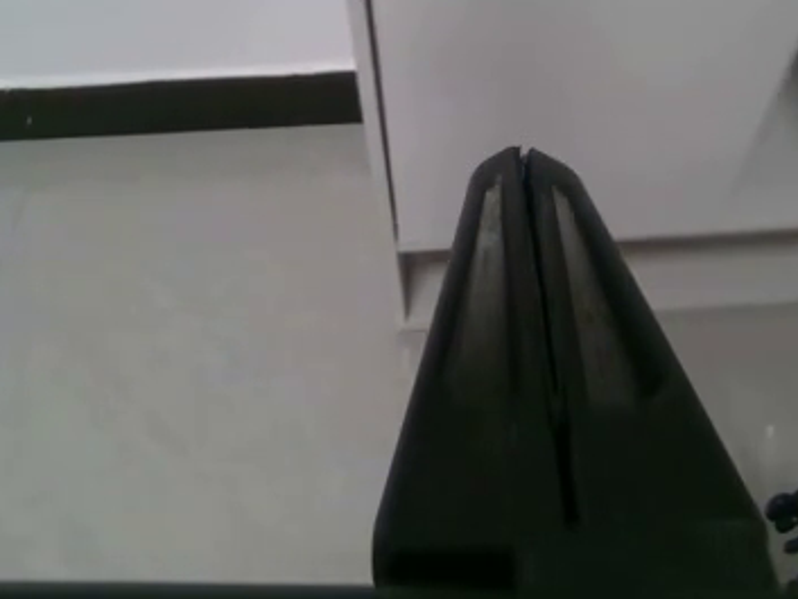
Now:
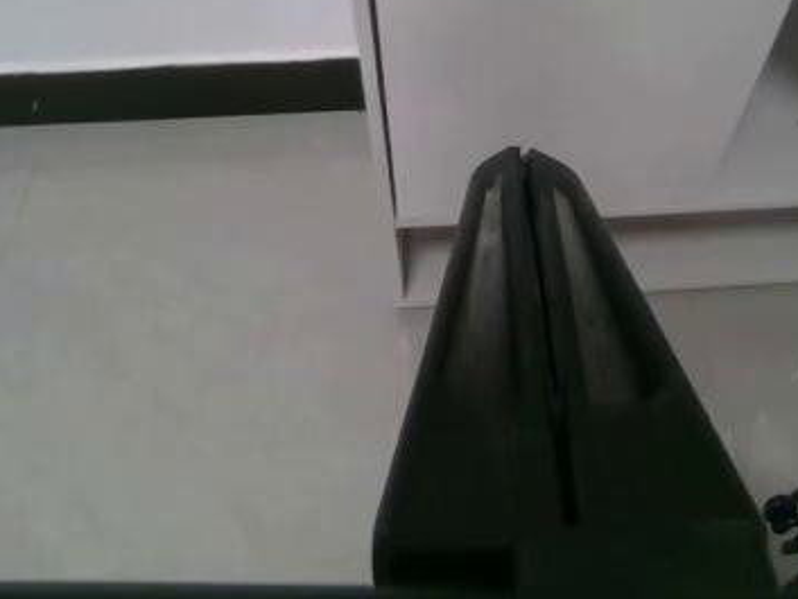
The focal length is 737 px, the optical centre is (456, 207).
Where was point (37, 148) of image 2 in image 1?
[31, 162]
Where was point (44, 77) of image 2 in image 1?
[37, 92]
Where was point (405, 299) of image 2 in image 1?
[407, 321]
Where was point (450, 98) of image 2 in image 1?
[452, 124]
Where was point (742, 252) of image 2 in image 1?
[751, 270]
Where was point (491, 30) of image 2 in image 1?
[494, 55]
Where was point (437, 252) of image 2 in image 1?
[439, 271]
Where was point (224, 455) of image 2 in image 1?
[221, 483]
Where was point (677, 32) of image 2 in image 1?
[687, 57]
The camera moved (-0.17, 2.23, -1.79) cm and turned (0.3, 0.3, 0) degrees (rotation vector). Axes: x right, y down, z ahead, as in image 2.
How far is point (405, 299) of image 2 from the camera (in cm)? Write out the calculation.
In image 1: (407, 321)
Lens distortion: small
With the camera's turn undone = (407, 321) rotated by (-0.3, -0.3, 0) degrees = (403, 325)
Parallax in y = 325 - 299 = 26 px
Pixels from centre = 325 - 207 = 118 px
Depth = (focal length * move down - pixels from centre * move ahead) / parallax = (737 * 2.23 - 118 * (-1.79)) / 26 = (1643.51 - (-211.22)) / 26 = 1854.73 / 26 = 71.3 cm
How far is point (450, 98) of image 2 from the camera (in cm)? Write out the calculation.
In image 1: (452, 124)
Lens distortion: small
With the camera's turn undone = (452, 124) rotated by (-0.3, -0.3, 0) degrees = (448, 128)
Parallax in y = 128 - 98 = 30 px
Pixels from centre = 128 - 207 = -79 px
Depth = (focal length * move down - pixels from centre * move ahead) / parallax = (737 * 2.23 - (-79) * (-1.79)) / 30 = (1643.51 - 141.41) / 30 = 1502.1 / 30 = 50.1 cm
